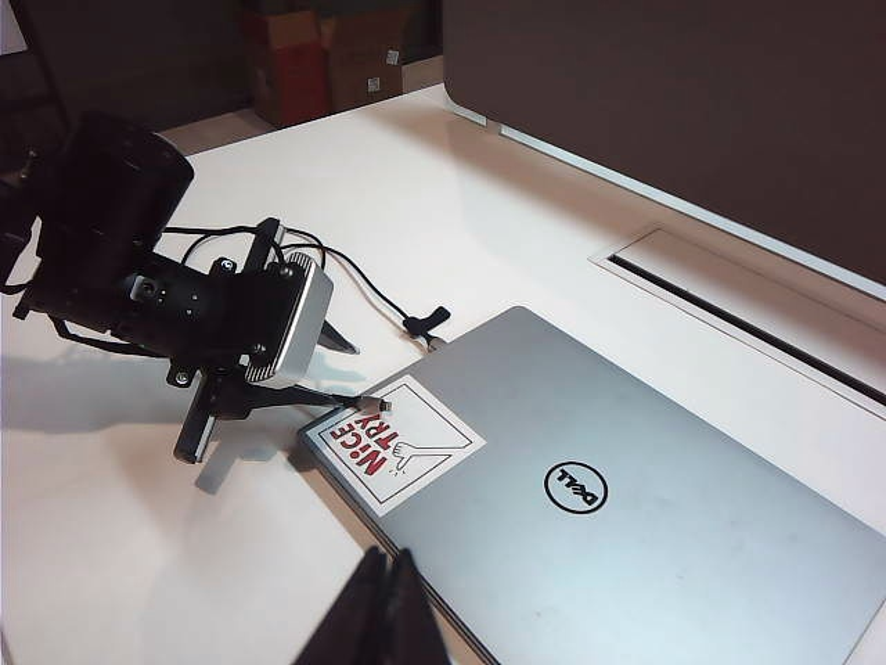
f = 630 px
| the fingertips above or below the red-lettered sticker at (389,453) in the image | below |
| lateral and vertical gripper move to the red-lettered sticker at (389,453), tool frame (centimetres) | left 3.8, down 21.1 |
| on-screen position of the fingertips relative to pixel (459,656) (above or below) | above |
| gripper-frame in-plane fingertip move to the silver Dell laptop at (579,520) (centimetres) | right 8.3, down 22.0 |
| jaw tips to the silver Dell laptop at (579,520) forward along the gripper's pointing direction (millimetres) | 209 |
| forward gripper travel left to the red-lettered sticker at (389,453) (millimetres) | 255 |
